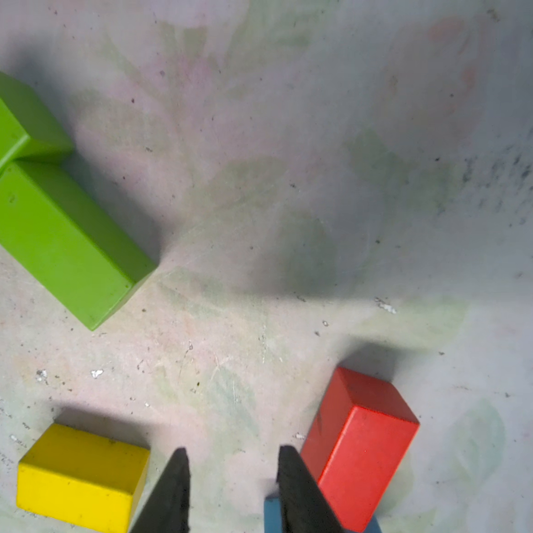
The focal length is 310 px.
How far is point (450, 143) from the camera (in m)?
0.126
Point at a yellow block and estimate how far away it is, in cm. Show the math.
Pixel: (81, 474)
Edges: (20, 461), (140, 495)
Span in the image = √((140 − 20)² + (495 − 461)²) = 125 px
Physical span ≈ 6.1 cm
Distance from the camera = focal length × physical span / span in the image = 310 × 6.1 / 125 = 15.1 cm
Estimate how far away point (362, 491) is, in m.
0.137
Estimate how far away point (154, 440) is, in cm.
17.4
